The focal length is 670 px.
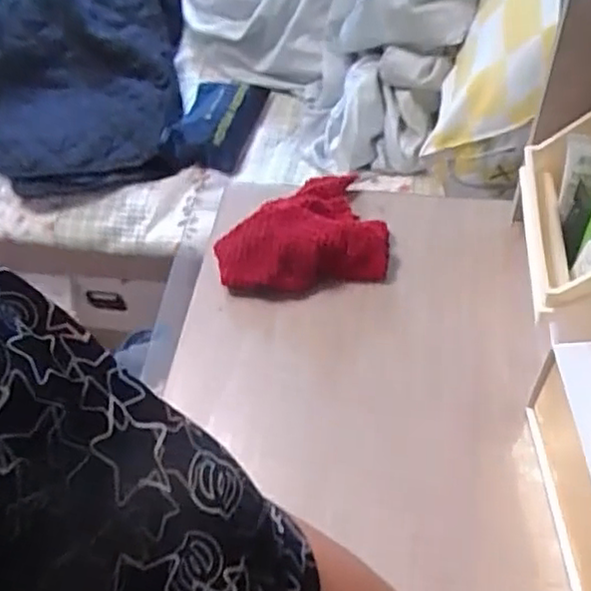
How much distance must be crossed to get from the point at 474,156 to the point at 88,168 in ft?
2.24

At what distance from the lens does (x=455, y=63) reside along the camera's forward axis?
39.82 inches

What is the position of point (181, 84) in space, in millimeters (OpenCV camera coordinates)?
(-221, -412, 1313)

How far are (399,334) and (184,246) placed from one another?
0.57 metres

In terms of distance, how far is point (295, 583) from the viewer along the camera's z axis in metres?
0.27

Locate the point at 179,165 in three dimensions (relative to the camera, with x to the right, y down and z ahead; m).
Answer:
(-0.200, -0.225, 1.172)

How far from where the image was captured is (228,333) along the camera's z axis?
24.41 inches

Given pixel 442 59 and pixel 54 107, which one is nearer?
pixel 442 59

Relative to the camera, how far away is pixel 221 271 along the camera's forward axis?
0.63 metres

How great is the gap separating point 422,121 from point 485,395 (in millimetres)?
631

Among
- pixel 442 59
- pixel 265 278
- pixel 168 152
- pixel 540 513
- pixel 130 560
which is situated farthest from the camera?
pixel 168 152

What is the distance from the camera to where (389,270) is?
64.5 centimetres

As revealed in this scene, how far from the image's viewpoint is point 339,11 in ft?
3.85

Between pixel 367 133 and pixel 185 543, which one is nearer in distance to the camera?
pixel 185 543

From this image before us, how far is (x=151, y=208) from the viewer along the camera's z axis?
114.0cm

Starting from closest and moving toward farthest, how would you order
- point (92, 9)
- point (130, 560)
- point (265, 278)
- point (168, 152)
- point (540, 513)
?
1. point (130, 560)
2. point (540, 513)
3. point (265, 278)
4. point (168, 152)
5. point (92, 9)

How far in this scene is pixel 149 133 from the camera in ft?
3.84

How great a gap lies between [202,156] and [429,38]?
42.2 centimetres

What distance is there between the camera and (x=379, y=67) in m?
1.10

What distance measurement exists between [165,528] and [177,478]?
0.02m

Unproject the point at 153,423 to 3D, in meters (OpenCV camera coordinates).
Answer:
(-0.048, 0.044, 0.234)

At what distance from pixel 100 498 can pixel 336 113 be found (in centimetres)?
102.1

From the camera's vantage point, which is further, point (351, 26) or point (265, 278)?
point (351, 26)
